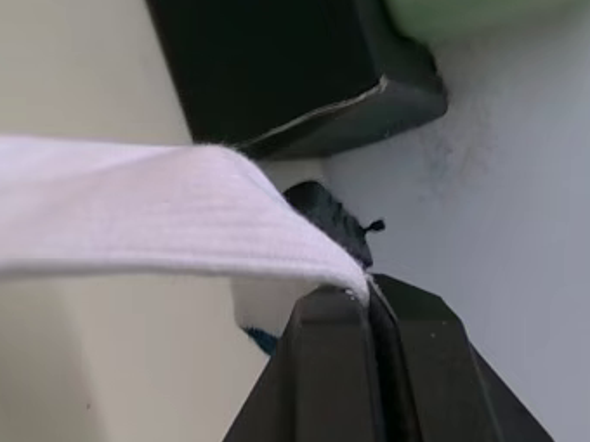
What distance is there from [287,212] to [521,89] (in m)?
0.460

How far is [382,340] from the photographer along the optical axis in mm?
77

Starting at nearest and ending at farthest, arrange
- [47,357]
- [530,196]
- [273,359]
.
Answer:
[273,359] < [47,357] < [530,196]

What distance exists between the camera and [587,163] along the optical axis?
0.494 meters

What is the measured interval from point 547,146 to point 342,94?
22.5cm

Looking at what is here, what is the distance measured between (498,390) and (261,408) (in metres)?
0.024

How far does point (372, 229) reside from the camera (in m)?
0.527

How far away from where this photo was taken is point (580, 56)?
0.492 m

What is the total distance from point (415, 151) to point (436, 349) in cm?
47.8

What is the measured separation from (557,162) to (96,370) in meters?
0.381

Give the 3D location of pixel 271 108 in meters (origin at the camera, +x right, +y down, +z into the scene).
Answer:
(-0.012, -0.060, 0.365)

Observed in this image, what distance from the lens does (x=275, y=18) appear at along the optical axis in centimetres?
35.8

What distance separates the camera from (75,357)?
24.3cm

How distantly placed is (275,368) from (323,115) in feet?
0.988

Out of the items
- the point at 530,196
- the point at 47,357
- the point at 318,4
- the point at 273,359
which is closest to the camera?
the point at 273,359

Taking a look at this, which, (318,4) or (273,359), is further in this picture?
(318,4)

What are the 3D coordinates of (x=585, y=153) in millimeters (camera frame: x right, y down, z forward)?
(214, -50, 494)

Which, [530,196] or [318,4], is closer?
[318,4]

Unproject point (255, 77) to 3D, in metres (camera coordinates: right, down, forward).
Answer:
(-0.021, -0.077, 0.366)

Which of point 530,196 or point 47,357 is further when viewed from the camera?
point 530,196

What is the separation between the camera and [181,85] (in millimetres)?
381

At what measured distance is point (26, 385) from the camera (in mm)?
220

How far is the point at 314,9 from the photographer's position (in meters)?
0.349
